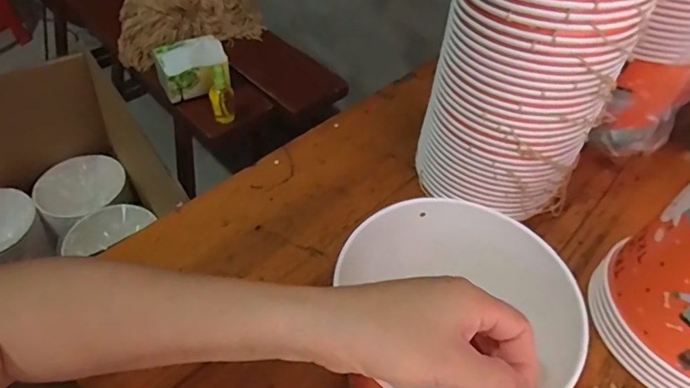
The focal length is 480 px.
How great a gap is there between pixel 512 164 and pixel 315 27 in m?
0.965

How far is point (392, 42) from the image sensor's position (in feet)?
3.765

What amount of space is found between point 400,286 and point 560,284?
14.4cm

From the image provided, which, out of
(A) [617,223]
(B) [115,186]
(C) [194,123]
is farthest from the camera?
(C) [194,123]

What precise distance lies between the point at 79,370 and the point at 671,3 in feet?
1.962

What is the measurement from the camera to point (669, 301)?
0.398m

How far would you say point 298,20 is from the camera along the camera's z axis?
1343mm

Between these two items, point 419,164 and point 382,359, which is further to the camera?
point 419,164

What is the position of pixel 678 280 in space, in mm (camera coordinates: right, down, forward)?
(254, 66, 392)

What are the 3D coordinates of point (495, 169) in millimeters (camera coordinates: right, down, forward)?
(151, -25, 499)

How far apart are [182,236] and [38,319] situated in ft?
0.809

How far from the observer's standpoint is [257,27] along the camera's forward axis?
3.896 ft

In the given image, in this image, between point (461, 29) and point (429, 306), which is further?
point (461, 29)

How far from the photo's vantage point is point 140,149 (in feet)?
2.871

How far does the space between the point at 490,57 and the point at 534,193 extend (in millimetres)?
168

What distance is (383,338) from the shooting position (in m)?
0.243

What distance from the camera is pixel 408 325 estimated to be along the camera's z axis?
245mm

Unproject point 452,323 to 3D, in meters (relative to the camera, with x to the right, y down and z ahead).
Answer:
(0.053, 0.065, 0.249)

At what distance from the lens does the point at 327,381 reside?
42.5 centimetres

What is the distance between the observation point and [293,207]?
0.547 m

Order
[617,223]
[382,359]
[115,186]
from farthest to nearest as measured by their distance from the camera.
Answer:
[115,186], [617,223], [382,359]

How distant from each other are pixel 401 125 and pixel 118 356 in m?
0.470

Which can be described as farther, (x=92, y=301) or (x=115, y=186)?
(x=115, y=186)
